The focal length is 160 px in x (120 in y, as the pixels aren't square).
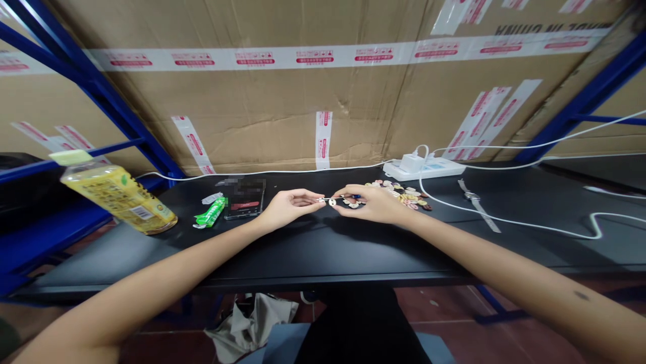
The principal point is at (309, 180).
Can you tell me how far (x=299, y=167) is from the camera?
21.01 inches

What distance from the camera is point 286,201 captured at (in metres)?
0.280

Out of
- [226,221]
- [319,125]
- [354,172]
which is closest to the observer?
[226,221]

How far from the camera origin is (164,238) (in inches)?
12.53

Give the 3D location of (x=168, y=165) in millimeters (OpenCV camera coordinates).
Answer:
(-444, -64, 504)

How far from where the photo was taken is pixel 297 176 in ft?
1.730

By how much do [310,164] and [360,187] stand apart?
28.7cm

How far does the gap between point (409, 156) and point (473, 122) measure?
23.8 cm

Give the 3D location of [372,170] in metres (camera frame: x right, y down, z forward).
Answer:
(0.215, -0.048, 0.544)

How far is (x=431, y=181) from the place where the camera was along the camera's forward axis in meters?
0.454

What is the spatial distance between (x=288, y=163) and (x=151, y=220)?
1.200ft

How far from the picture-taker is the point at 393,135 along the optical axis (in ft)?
1.566

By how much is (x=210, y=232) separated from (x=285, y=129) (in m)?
0.389

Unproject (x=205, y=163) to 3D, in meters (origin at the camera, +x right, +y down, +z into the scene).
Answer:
(-0.342, -0.078, 0.529)

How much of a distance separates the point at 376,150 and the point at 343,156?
107 millimetres

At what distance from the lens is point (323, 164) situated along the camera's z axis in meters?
0.531

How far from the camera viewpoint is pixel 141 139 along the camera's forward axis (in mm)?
436

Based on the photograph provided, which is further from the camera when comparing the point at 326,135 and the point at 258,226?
the point at 326,135

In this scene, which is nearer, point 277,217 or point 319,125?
point 277,217

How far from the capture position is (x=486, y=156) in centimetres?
53.8

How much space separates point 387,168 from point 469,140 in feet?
0.894

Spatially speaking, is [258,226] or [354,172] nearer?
[258,226]

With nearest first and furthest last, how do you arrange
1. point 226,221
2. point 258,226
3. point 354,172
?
point 258,226
point 226,221
point 354,172
